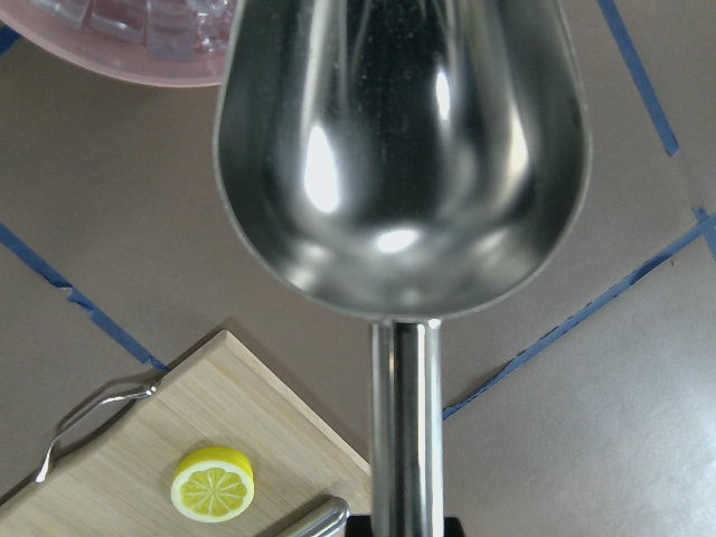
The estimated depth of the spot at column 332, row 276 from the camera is 13.7 cm.
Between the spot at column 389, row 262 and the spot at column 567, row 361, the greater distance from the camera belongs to the spot at column 567, row 361.
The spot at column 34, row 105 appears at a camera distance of 30.0 cm.
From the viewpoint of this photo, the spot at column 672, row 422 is 48.8 cm away.
